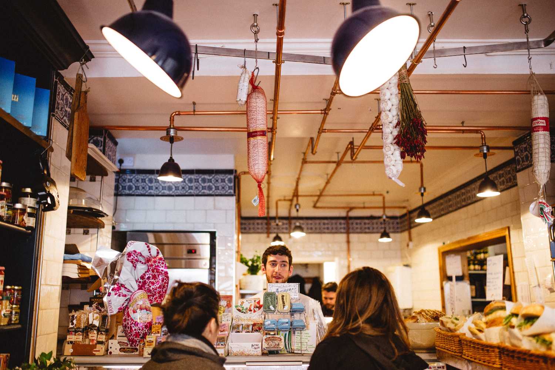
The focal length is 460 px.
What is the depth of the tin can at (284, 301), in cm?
330.3
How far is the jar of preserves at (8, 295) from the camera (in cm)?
314.8
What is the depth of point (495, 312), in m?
2.598
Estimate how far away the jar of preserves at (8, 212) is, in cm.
307.4
